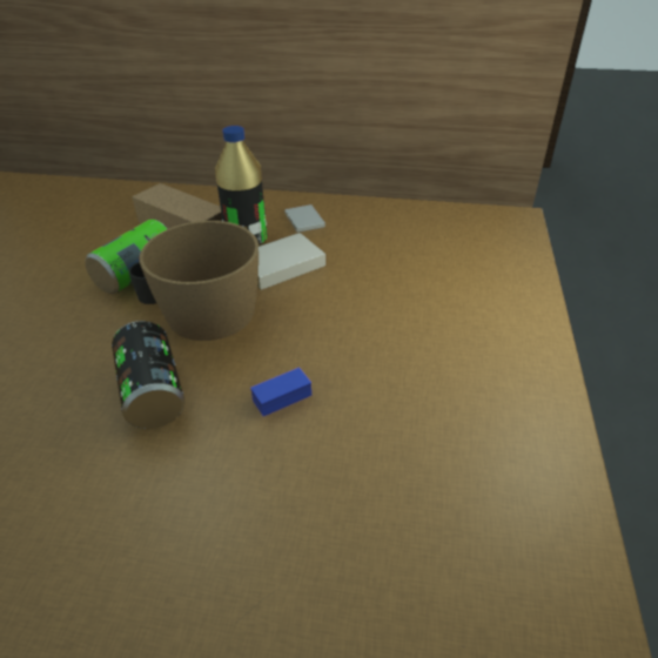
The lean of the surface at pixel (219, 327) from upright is 11°.
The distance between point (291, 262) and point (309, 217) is 6.4 inches.
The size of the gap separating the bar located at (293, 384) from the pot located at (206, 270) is 4.5 inches.
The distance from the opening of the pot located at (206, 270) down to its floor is 4.0 inches.
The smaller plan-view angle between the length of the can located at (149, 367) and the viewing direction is 21°.
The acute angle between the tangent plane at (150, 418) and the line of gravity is 0°.
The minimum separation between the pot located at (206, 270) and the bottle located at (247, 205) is 2.8 inches.
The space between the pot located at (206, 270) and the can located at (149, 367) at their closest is 1.1 inches.
